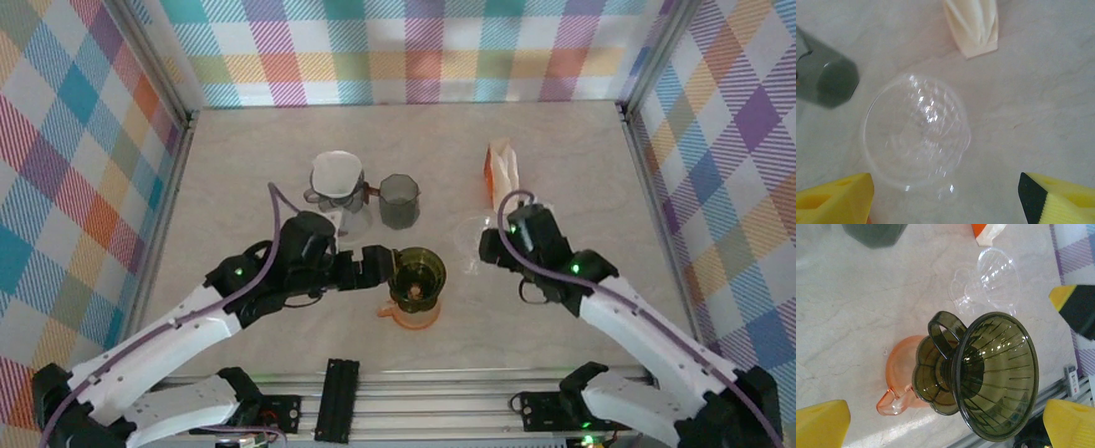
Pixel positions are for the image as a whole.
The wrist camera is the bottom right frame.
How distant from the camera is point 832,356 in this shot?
0.234m

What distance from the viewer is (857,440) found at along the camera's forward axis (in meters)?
0.237

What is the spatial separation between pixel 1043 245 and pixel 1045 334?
278 millimetres

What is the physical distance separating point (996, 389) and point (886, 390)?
150 millimetres

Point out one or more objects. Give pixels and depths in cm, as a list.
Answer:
- orange mug (901, 375): 27.6 cm
- green dripper (994, 373): 20.9 cm

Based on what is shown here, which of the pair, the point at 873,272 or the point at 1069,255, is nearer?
the point at 873,272

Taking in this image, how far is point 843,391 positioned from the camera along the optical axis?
0.236 meters

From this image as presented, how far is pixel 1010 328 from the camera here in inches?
7.25

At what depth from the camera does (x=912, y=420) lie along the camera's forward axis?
281mm

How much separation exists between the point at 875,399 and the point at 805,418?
197 mm

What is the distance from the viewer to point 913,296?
30.8 centimetres

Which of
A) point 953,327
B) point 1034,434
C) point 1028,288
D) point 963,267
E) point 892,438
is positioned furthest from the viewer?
point 1028,288

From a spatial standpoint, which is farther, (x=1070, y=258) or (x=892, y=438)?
(x=1070, y=258)

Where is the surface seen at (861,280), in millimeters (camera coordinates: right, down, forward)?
(-115, -76, 265)

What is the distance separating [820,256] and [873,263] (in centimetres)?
6.4

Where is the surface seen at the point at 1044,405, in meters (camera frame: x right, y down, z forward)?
(0.244, 0.171, 0.473)

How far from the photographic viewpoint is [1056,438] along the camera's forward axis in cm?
8.4

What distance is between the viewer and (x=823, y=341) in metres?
0.231
